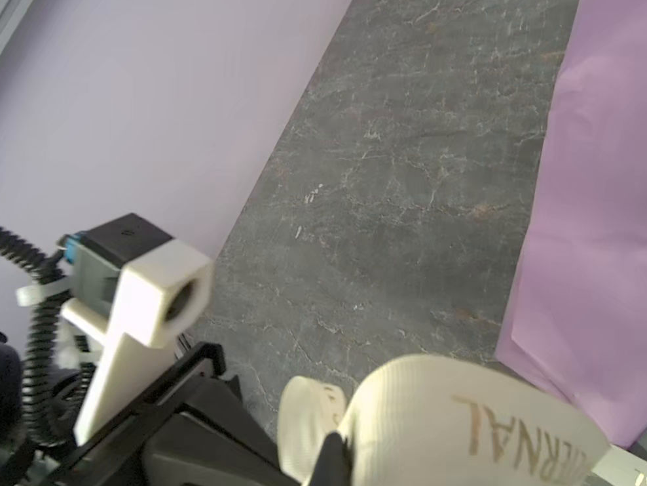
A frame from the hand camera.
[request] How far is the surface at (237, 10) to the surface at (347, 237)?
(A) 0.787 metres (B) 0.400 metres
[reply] (B)
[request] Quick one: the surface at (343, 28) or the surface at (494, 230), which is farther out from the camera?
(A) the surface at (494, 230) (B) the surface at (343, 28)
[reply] (B)
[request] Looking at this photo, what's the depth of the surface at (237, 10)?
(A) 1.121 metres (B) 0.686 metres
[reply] (B)
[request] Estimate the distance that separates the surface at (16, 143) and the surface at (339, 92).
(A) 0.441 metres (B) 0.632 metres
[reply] (A)
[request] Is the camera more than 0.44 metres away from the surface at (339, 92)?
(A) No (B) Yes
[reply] (B)
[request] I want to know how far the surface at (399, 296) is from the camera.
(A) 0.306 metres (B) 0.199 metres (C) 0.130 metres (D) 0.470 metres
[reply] (D)
